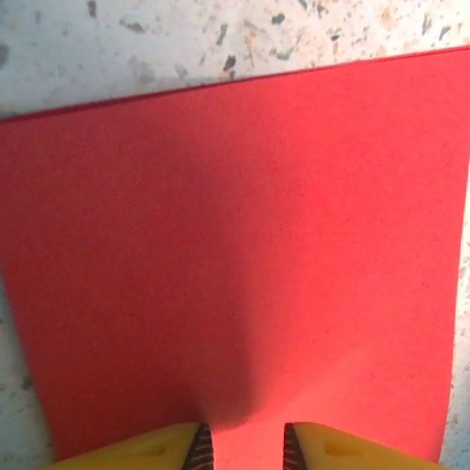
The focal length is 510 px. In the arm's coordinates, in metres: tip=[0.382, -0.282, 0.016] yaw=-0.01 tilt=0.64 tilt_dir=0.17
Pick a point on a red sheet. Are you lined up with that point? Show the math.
Red sheet: at (229, 257)
Where the gripper would land if lowered straight down: (229, 432)
Error right in the picture: about 0.000 m
Error up in the picture: about 0.036 m
Picture right, in the arm's axes = (cos(yaw), sin(yaw)) = (cos(-0.01), sin(-0.01)) = (1.000, -0.010)
Picture up, in the arm's axes = (-sin(yaw), cos(yaw)) = (0.010, 1.000)
Move = error right * picture right + error up * picture up = 0.000 * (1.000, -0.010) + 0.036 * (0.010, 1.000) = (0.000, 0.036) m
Goal = tip + move = (0.382, -0.282) + (0.000, 0.036) = (0.382, -0.246) m
Distance to move = sqrt(0.000^2 + 0.036^2) = 0.036 m
Lined up (within 0.02 m)? 0.036 >= 0.02, so no
